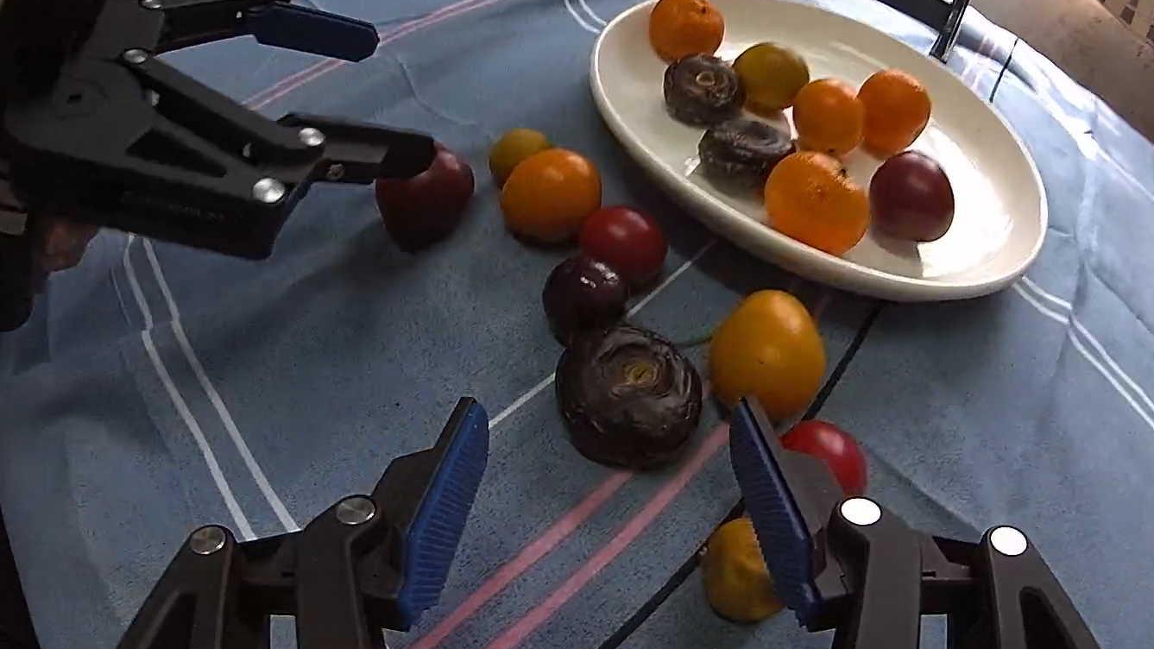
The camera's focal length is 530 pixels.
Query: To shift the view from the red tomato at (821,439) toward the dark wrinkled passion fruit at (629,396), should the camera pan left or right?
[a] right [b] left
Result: b
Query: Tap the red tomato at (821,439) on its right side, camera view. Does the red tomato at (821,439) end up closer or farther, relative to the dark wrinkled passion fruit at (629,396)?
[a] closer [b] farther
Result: a
